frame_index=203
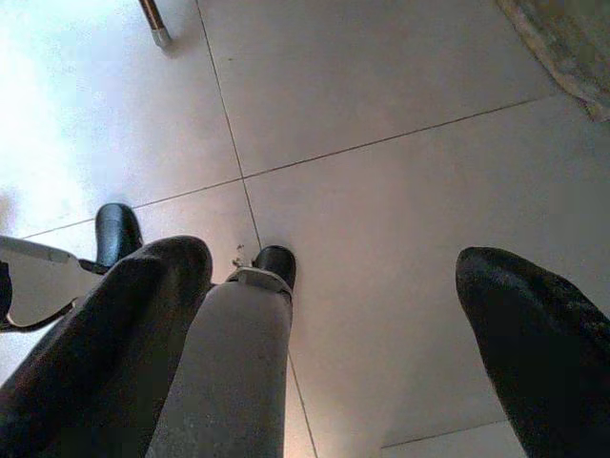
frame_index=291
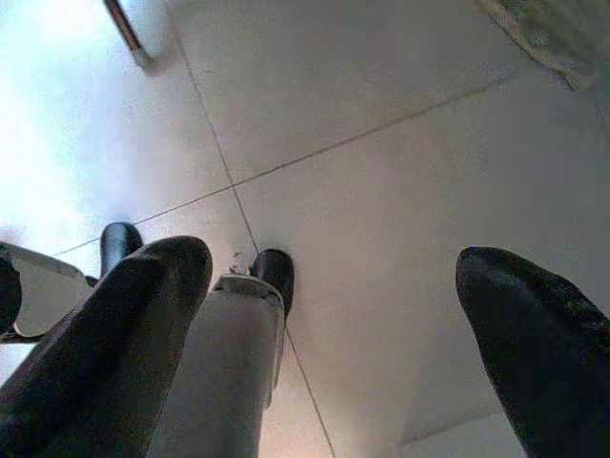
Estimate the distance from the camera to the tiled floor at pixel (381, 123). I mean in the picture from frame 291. 60.9 cm
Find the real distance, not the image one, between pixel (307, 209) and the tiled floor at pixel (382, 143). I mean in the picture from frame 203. 15.7 cm
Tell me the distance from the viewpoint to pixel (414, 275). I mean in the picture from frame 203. 61.9 cm
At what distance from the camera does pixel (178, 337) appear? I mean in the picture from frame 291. 8.5 cm
